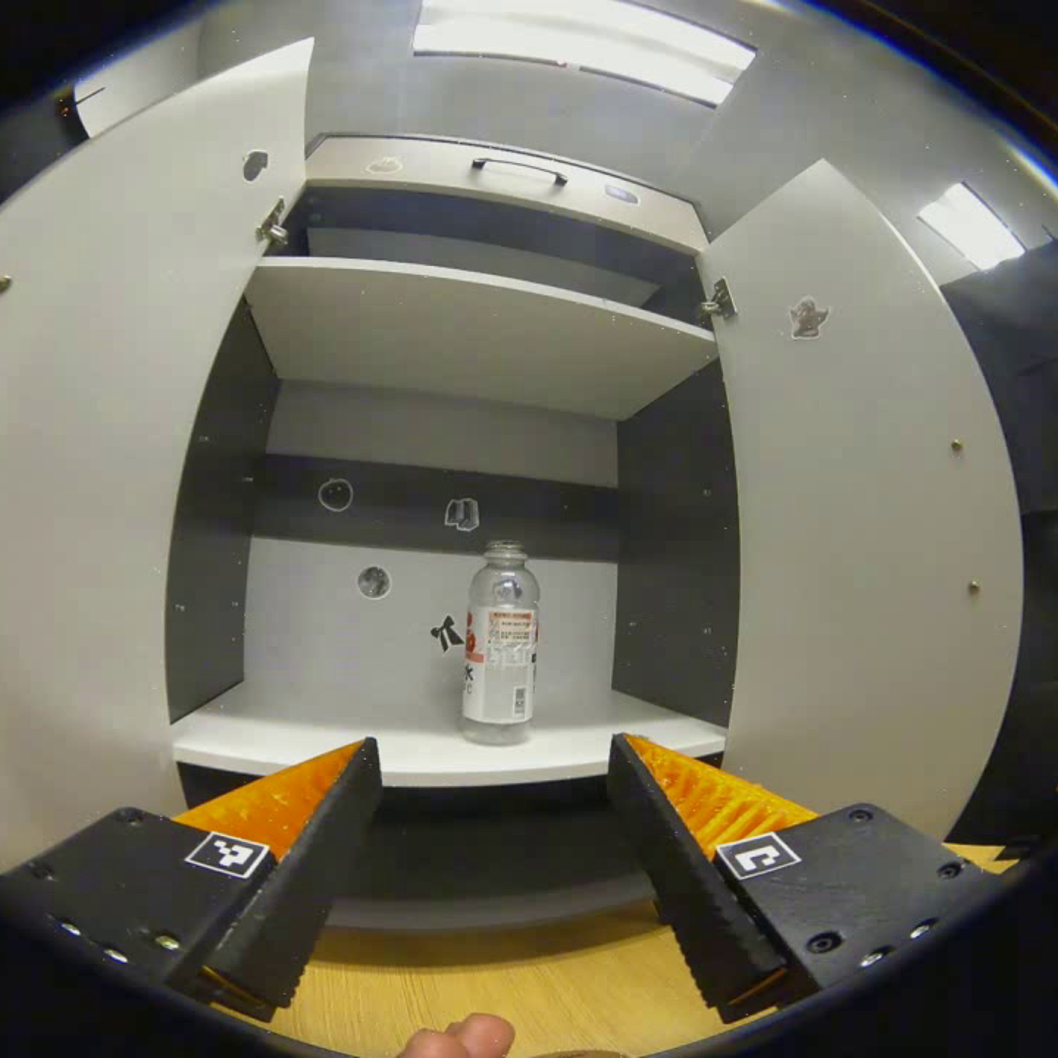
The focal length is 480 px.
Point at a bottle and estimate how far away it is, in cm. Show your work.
Location: (504, 589)
Edge pixels: (465, 640), (536, 645)
Apparent size = sqrt((536 - 465)^2 + (645 - 640)^2) = 71 px
Real size: about 5.8 cm
Distance from the camera = focal length * real size / apparent size = 480 * 5.8 / 71 = 39.2 cm
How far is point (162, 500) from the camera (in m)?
0.232
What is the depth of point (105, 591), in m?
0.166
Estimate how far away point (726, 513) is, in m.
0.422
